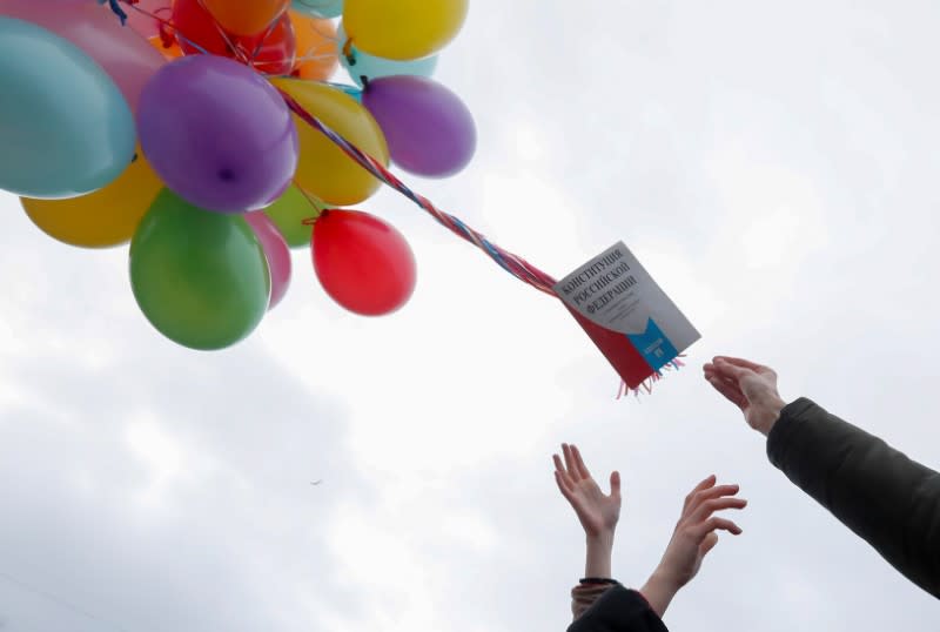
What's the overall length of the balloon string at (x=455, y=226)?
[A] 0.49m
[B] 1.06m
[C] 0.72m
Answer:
C
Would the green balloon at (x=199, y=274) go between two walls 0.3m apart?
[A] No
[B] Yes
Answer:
B
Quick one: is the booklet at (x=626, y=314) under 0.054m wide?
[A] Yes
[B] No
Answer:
B
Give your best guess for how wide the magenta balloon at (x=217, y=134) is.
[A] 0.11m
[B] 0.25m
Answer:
B
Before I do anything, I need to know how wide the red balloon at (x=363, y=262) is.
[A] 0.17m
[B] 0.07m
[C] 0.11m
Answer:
A
